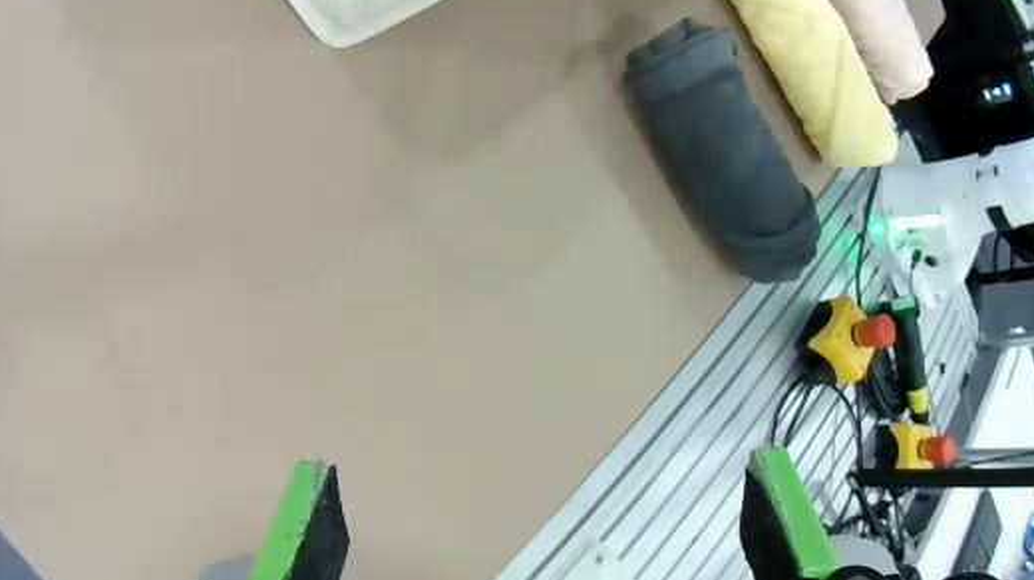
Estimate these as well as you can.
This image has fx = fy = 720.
Find the true width of the dark grey towel near 706,128.
[A] 8 cm [B] 15 cm
-> A
From the camera, how far is the dark grey towel near 706,128?
[A] 192 cm [B] 97 cm [C] 49 cm [D] 382 cm
-> C
